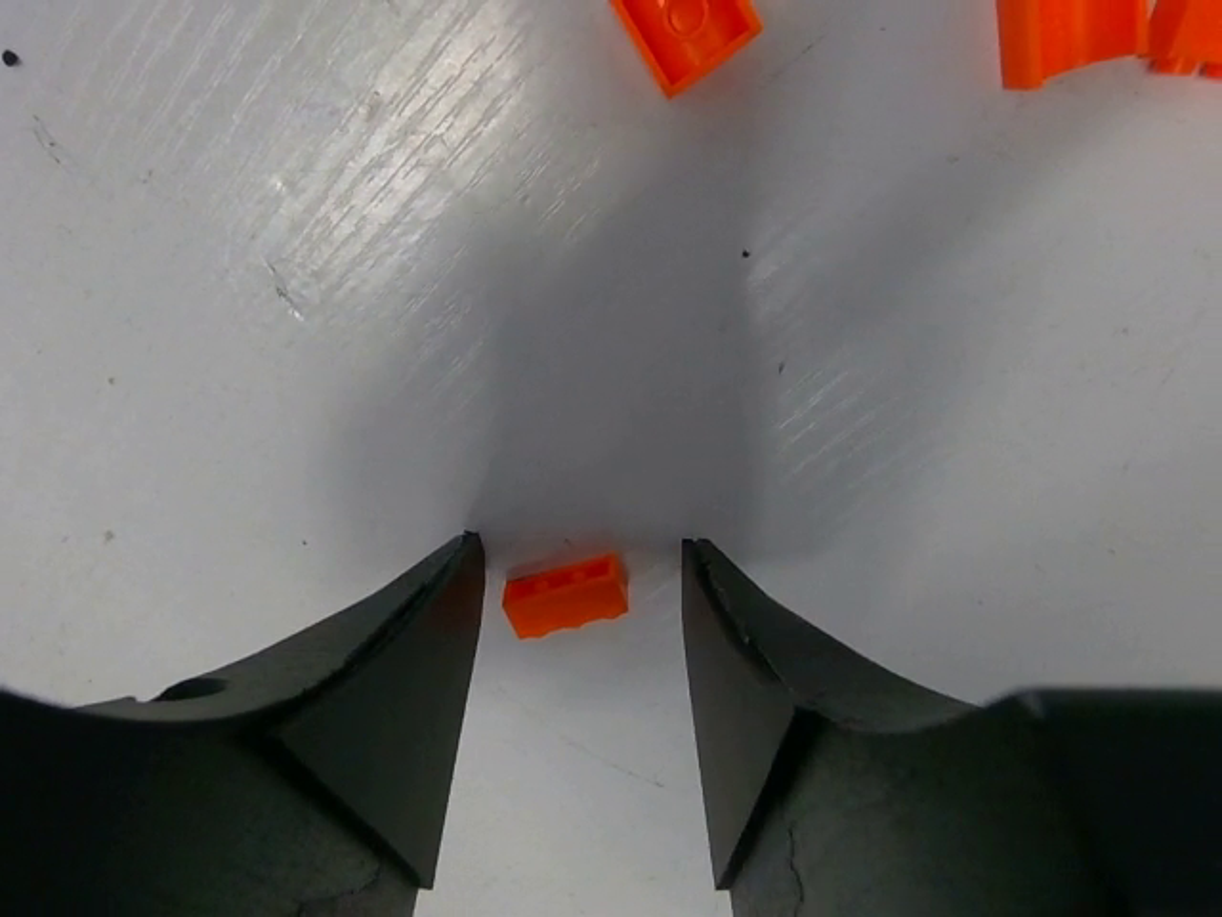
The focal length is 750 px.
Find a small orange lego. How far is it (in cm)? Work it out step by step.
Location: (579, 593)
Edges: (506, 612), (625, 583)
Apparent size = √((625 − 506)² + (612 − 583)²) = 122 px
True size ≈ 2.5 cm
Depth = focal length × true size ÷ apparent size = 750 × 2.5 ÷ 122 = 15.4 cm
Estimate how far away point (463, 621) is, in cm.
14.0
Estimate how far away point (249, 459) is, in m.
0.142
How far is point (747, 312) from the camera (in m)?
0.129
